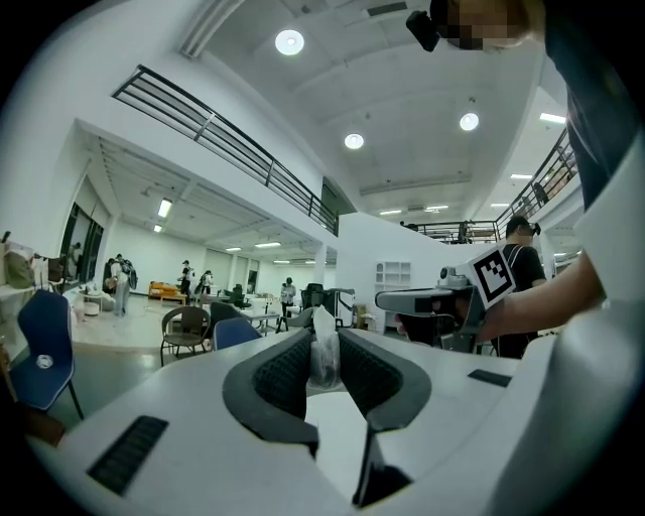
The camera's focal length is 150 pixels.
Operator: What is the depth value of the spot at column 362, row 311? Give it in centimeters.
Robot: Around 411.5 centimeters
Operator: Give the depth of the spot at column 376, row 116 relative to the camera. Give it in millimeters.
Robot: Around 3991 millimeters
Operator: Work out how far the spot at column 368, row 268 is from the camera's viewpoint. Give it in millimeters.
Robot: Around 4794 millimeters
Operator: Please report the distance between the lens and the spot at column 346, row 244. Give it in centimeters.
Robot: Around 543.8 centimeters
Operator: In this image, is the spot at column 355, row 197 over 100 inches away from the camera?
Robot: Yes
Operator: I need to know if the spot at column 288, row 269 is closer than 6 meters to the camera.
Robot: No
